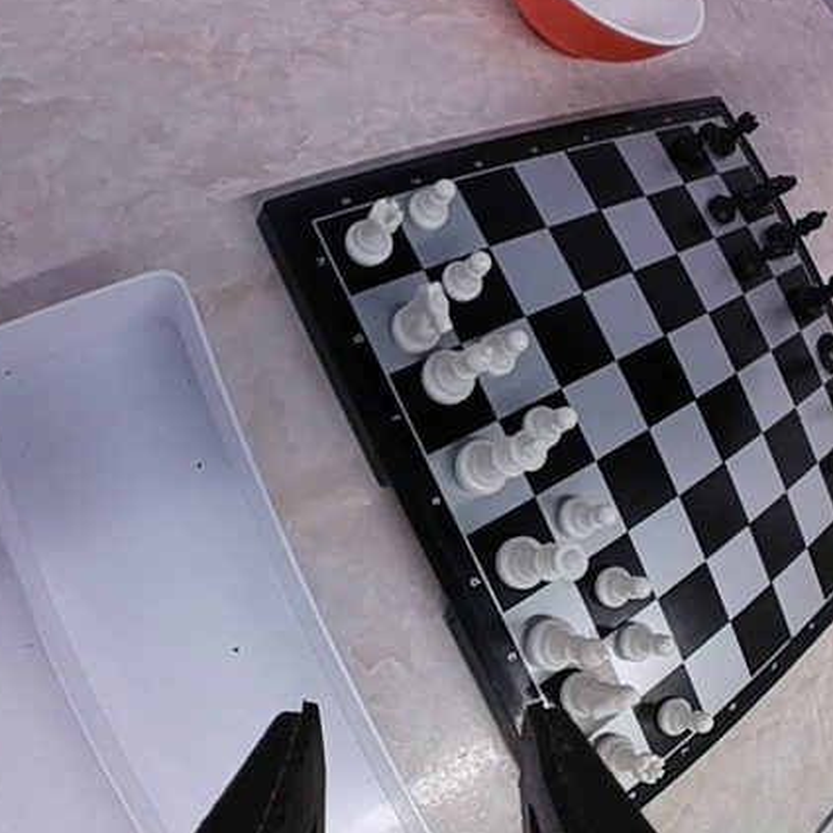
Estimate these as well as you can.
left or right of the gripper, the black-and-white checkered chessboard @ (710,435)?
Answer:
Right for the black-and-white checkered chessboard @ (710,435).
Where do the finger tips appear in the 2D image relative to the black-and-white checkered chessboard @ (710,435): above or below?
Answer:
In the 2D image, the finger tips are below the black-and-white checkered chessboard @ (710,435).
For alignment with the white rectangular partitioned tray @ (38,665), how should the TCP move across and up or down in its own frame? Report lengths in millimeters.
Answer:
It's 125 millimeters to the left and 79 millimeters down.
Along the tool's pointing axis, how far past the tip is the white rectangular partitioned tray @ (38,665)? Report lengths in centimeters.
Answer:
7.5 centimeters ahead.
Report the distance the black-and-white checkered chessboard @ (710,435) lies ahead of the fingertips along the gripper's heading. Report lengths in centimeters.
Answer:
About 19.0 centimeters.
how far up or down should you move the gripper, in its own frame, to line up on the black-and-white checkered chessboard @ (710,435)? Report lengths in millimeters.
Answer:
Shift 56 millimeters down.
